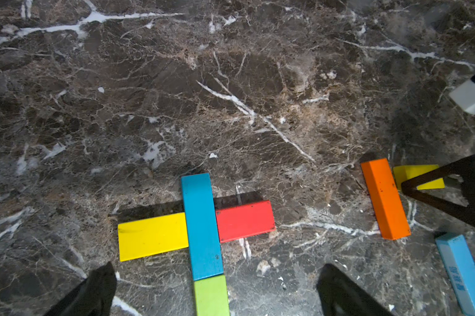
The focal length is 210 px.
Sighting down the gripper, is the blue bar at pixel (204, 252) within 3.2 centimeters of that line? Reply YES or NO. NO
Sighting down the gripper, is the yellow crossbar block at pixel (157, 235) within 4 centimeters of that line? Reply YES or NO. NO
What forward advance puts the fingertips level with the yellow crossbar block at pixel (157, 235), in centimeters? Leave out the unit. 7.5
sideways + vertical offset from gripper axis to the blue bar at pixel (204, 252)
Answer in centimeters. left 0.8, down 7.4
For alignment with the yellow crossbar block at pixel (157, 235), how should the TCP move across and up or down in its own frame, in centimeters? left 5.0, down 5.7
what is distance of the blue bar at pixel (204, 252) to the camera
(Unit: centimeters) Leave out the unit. 19.4
